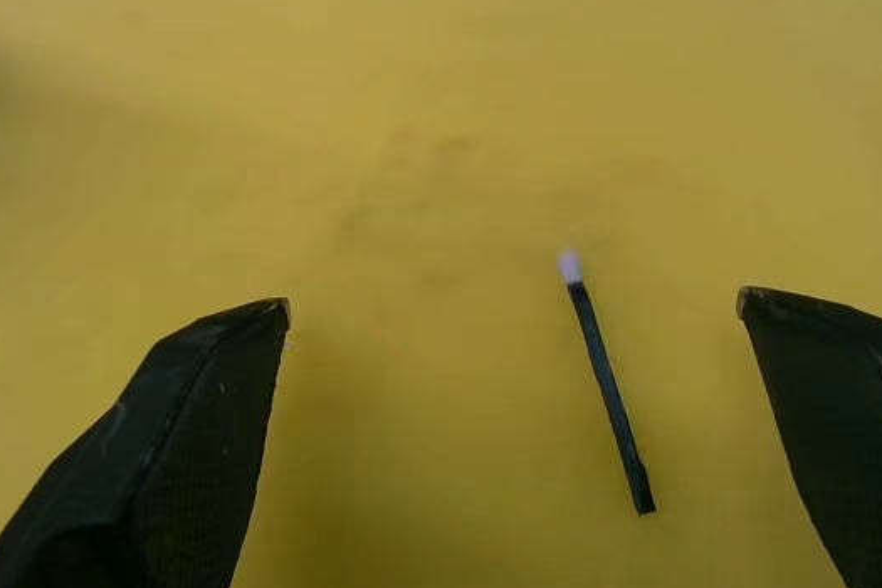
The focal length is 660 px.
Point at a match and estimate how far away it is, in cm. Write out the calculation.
Position in the image: (609, 383)
Opposite edges: (565, 251), (648, 512)
Size in the image = √((648 - 565)² + (512 - 251)²) = 274 px
True size ≈ 5.0 cm
Depth = focal length × true size / size in the image = 660 × 5.0 / 274 = 12.0 cm
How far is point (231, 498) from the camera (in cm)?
7.7
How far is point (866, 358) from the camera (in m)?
0.073
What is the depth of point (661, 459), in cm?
10.6
